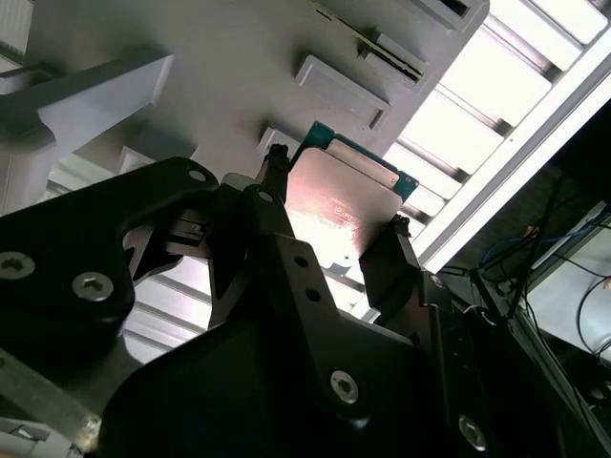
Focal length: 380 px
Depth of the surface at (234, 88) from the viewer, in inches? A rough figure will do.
It's roughly 9 in from the lens.
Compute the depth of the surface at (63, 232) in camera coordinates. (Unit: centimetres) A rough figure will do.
The surface at (63, 232) sits about 7 cm away.
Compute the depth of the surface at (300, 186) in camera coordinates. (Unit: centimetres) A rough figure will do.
The camera is 14 cm from the surface at (300, 186).
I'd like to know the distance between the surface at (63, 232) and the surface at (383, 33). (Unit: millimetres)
I get 197 mm.
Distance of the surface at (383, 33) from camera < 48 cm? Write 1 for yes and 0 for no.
1
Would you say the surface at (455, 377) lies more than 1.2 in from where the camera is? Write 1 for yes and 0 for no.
1
